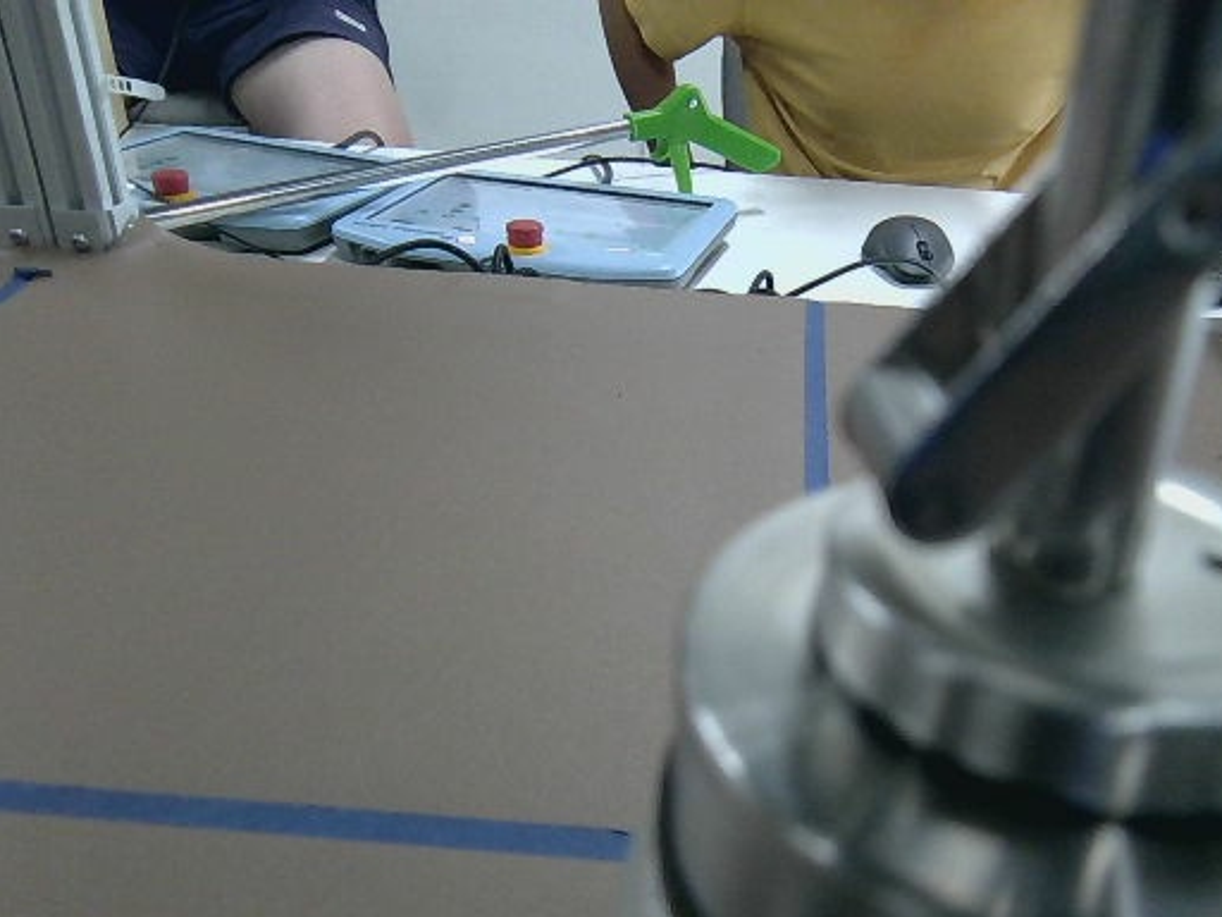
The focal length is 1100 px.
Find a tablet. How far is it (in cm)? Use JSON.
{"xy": [597, 232], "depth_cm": 91.5}
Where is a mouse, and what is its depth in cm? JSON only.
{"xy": [905, 237], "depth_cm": 96.0}
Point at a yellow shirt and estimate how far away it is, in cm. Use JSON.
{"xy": [869, 89], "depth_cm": 126.7}
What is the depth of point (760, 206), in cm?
110.6
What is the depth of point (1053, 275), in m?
0.068
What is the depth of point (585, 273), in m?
0.838
